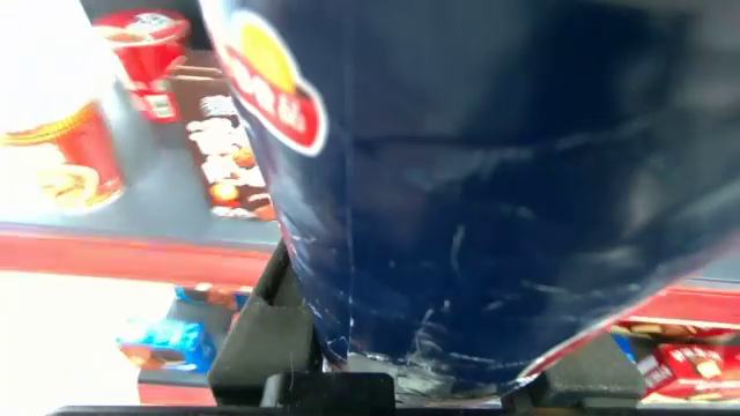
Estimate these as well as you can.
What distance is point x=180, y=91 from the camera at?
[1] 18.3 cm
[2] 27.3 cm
2
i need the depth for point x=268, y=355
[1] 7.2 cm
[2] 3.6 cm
1
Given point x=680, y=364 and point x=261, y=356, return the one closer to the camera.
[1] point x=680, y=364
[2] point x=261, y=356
2
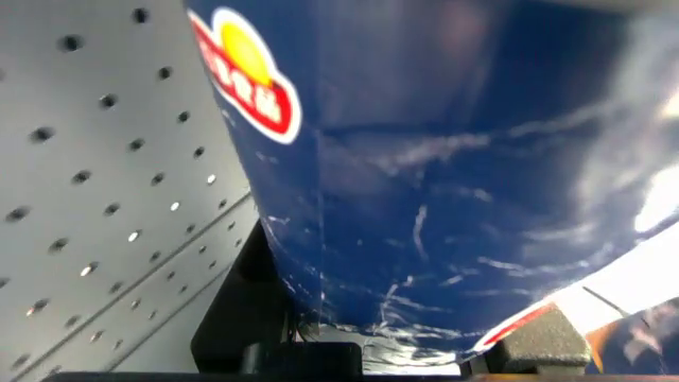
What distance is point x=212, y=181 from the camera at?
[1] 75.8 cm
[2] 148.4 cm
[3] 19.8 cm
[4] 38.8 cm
3
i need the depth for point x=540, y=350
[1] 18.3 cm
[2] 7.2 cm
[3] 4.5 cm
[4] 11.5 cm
2
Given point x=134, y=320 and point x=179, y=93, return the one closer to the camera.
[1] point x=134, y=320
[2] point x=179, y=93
2
